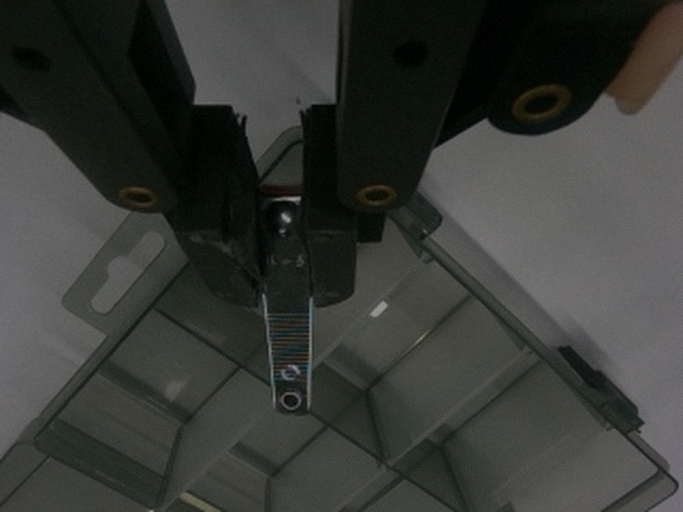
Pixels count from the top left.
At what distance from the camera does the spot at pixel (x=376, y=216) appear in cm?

8.8 cm

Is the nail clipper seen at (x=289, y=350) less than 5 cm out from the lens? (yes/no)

no

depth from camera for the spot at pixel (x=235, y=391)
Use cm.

17.2 cm

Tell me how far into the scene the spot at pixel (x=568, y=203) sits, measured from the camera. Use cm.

17.7 cm

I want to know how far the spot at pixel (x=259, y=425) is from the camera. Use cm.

19.7 cm

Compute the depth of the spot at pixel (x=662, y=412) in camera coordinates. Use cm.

22.3 cm

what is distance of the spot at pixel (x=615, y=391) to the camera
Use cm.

17.6 cm

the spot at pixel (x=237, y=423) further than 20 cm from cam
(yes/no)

no

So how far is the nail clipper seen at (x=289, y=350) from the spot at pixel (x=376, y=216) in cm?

4.0 cm

